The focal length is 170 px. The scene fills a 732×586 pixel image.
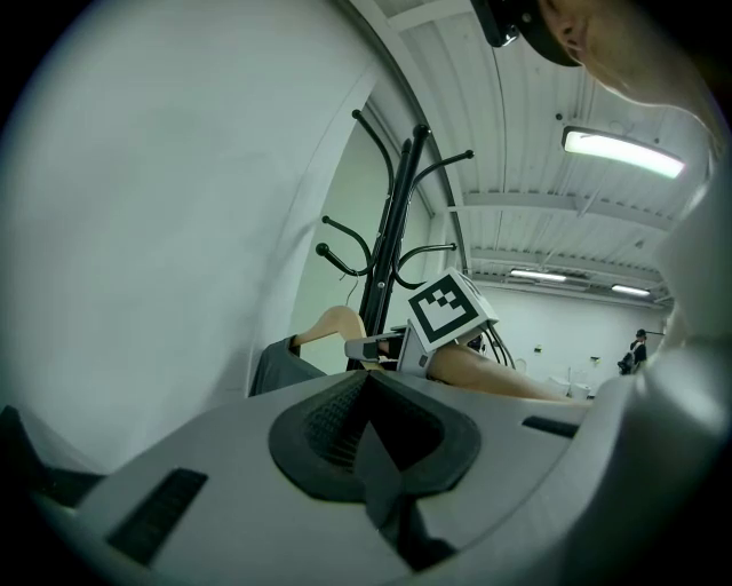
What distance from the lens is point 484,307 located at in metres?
0.141

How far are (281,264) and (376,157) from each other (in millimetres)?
1028

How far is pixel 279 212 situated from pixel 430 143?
1.561m

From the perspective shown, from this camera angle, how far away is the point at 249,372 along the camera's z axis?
0.374m

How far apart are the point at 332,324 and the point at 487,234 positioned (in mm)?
3293

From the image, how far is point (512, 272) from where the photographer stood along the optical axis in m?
2.972

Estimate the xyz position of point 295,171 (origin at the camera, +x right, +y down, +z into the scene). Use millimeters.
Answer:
(-198, -333, 401)

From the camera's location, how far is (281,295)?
1.426 ft

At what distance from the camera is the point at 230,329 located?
1.092 feet

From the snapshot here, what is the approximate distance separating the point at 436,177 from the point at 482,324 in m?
1.820

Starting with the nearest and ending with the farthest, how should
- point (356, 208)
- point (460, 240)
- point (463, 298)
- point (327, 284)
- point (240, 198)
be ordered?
point (463, 298)
point (240, 198)
point (327, 284)
point (356, 208)
point (460, 240)

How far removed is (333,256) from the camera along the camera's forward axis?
0.283 metres

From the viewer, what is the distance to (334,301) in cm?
82.4

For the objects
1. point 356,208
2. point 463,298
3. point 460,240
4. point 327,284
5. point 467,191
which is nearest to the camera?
point 463,298

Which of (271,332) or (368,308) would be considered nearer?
(368,308)

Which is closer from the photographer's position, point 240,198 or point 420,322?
point 420,322

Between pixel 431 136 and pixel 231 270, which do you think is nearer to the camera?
pixel 231 270

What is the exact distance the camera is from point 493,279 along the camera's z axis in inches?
155.63

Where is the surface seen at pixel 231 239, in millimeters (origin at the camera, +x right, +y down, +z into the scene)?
(-297, -113, 313)

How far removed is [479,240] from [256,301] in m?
3.581

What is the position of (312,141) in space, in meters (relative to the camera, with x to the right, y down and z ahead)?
(-0.167, -0.460, 0.418)

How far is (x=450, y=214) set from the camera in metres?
2.100

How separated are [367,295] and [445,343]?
0.688 feet
